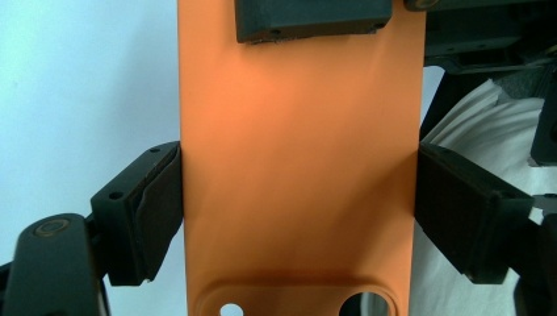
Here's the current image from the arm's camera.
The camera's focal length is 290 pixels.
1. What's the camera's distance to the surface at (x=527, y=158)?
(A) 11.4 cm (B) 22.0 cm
B
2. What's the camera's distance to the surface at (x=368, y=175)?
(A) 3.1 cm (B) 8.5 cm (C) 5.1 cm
B
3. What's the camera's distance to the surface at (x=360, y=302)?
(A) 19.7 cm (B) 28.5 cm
B
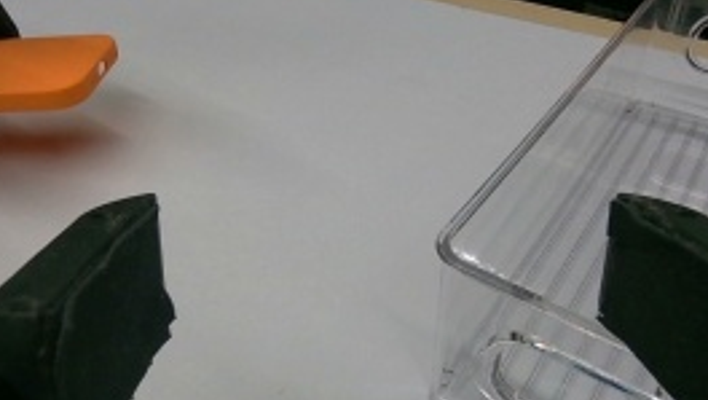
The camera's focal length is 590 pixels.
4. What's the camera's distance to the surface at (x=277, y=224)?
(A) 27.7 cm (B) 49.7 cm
A
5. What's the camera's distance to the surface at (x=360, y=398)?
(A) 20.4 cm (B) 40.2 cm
A
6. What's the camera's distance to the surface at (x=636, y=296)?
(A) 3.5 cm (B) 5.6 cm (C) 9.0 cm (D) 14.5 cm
C
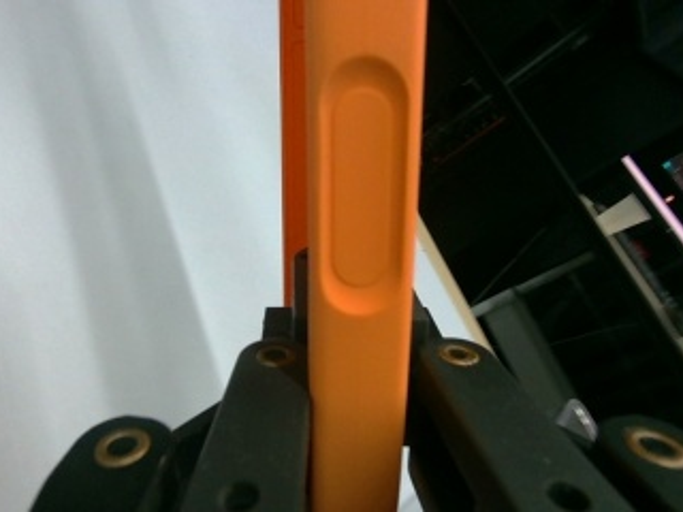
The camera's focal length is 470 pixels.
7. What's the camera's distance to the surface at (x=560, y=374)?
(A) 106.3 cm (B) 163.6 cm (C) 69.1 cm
B
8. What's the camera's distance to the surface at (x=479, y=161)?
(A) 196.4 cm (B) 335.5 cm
A
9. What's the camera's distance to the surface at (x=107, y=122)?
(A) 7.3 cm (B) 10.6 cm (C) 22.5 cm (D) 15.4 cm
C
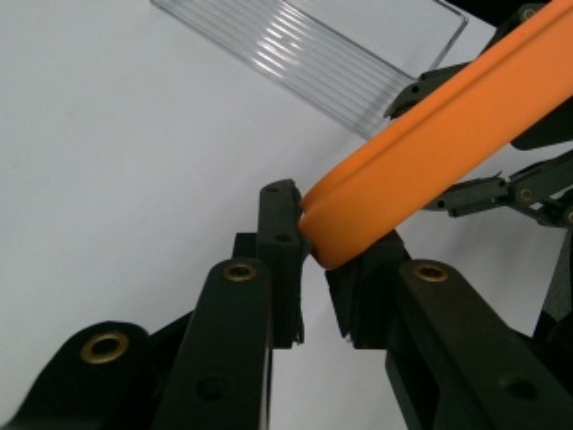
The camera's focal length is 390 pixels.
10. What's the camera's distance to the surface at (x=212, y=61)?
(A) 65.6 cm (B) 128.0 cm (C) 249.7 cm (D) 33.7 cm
D
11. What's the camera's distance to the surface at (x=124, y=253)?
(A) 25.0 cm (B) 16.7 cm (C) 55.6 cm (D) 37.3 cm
A
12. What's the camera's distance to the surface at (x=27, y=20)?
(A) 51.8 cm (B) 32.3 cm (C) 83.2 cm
B
